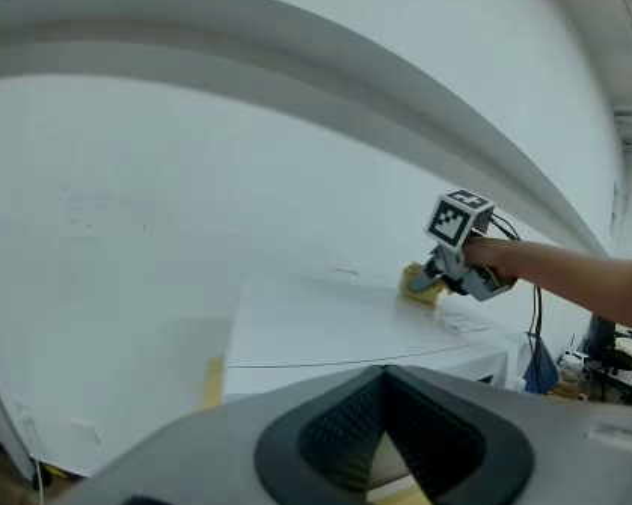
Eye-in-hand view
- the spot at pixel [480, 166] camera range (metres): 0.66
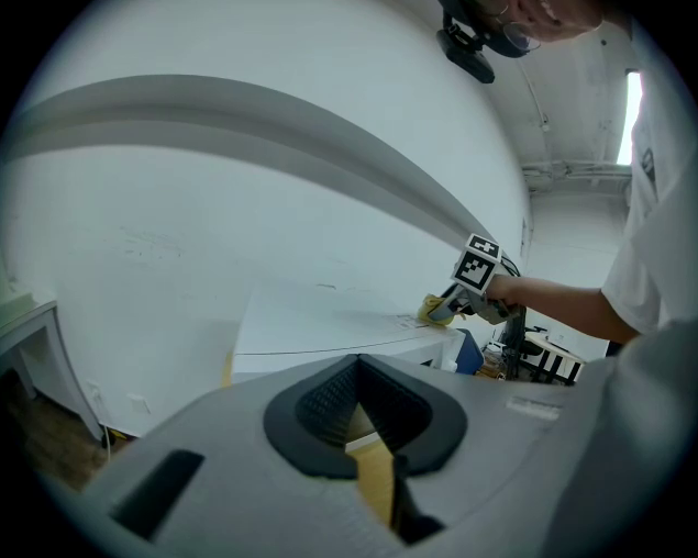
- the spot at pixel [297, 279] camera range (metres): 0.55
